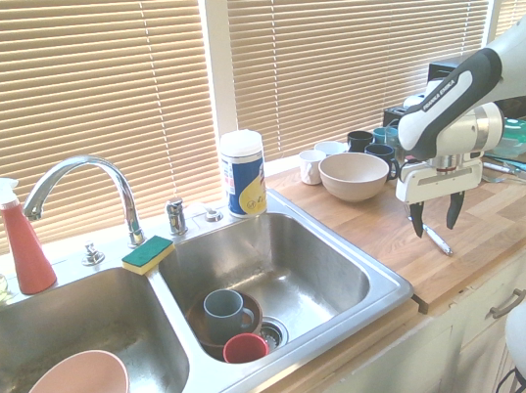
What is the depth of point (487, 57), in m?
0.510
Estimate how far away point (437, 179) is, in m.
0.811
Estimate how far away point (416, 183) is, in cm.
79.8
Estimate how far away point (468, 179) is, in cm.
83.4
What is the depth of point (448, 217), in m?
0.885
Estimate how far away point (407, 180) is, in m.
0.786
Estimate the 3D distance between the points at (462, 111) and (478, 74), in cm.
6.7
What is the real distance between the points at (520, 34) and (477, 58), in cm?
5.5
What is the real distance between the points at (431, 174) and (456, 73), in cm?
29.5
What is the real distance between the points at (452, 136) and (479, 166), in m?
0.231
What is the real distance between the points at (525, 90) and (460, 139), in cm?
16.2
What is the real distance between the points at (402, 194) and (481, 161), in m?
0.189
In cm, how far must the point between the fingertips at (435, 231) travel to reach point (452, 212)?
5.6
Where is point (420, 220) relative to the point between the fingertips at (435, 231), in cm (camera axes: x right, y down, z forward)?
-4.9, -3.1, -3.8
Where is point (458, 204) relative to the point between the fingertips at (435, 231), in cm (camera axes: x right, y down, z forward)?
4.4, -6.2, -1.9
